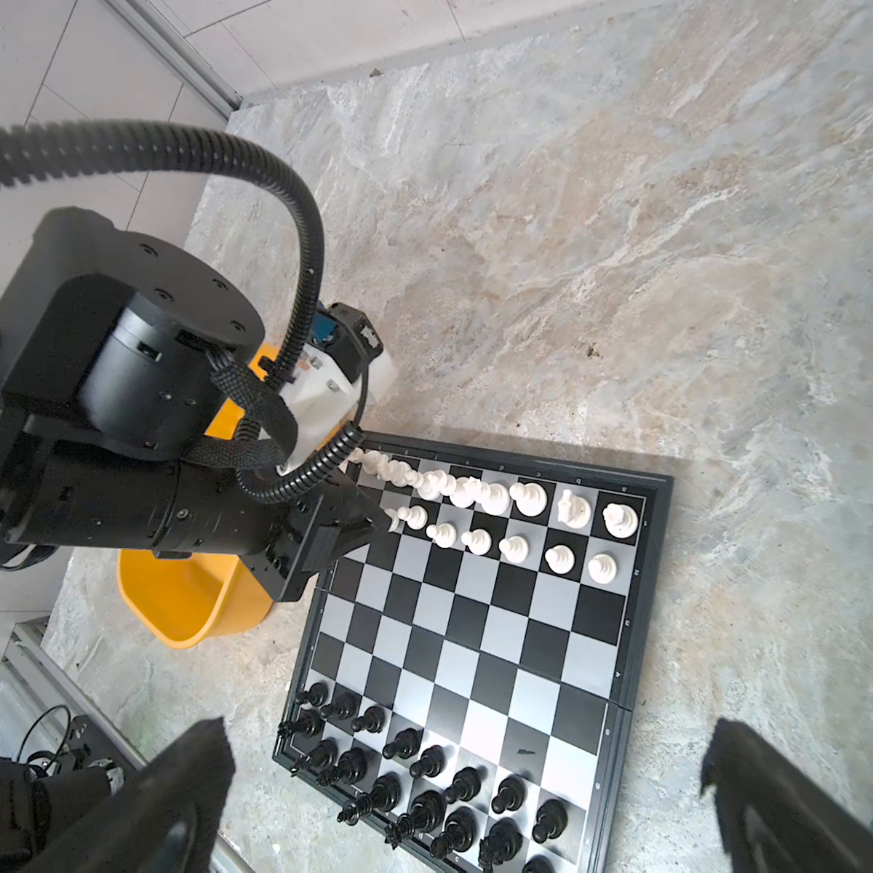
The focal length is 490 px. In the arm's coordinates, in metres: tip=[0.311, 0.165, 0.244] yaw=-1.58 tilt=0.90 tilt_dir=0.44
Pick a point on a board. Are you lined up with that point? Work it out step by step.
Board: at (492, 650)
Where the gripper would land if lowered vertically: (640, 679)
Offset right in the picture ≈ -0.089 m
Offset up in the picture ≈ 0.014 m
Picture right, in the arm's axes = (cos(yaw), sin(yaw)) = (cos(-1.58), sin(-1.58)) = (-0.009, -1.000)
Picture up, in the arm's axes = (-sin(yaw), cos(yaw)) = (1.000, -0.009)
Move = offset right × picture right + offset up × picture up = -0.089 × (-0.009, -1.000) + 0.014 × (1.000, -0.009) = (0.015, 0.089) m
Target = tip + move = (0.311, 0.165) + (0.015, 0.089) = (0.326, 0.254) m
Length of the move = √(0.015² + 0.089²) = 0.090 m
Lined up (within 0.02 m)? 0.090 ≥ 0.02, so no
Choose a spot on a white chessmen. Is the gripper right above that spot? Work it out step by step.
White chessmen: at (618, 516)
Where the gripper would land if lowered vertically: (640, 679)
Offset right in the picture ≈ 0.001 m
Offset up in the picture ≈ 0.080 m
Picture right, in the arm's axes = (cos(yaw), sin(yaw)) = (cos(-1.58), sin(-1.58)) = (-0.009, -1.000)
Picture up, in the arm's axes = (-sin(yaw), cos(yaw)) = (1.000, -0.009)
Move = offset right × picture right + offset up × picture up = 0.001 × (-0.009, -1.000) + 0.080 × (1.000, -0.009) = (0.080, -0.002) m
Target = tip + move = (0.311, 0.165) + (0.080, -0.002) = (0.391, 0.163) m
Length of the move = √(0.080² + (-0.002)²) = 0.080 m
Lined up (within 0.02 m)? 0.080 ≥ 0.02, so no
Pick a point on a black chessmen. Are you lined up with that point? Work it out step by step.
Black chessmen: at (507, 798)
Where the gripper would land if lowered vertically: (640, 679)
Offset right in the picture ≈ -0.081 m
Offset up in the picture ≈ -0.062 m
Picture right, in the arm's axes = (cos(yaw), sin(yaw)) = (cos(-1.58), sin(-1.58)) = (-0.009, -1.000)
Picture up, in the arm's axes = (-sin(yaw), cos(yaw)) = (1.000, -0.009)
Move = offset right × picture right + offset up × picture up = -0.081 × (-0.009, -1.000) + (-0.062) × (1.000, -0.009) = (-0.061, 0.082) m
Target = tip + move = (0.311, 0.165) + (-0.061, 0.082) = (0.250, 0.247) m
Length of the move = √((-0.061)² + 0.082²) = 0.102 m
Lined up (within 0.02 m)? 0.102 ≥ 0.02, so no
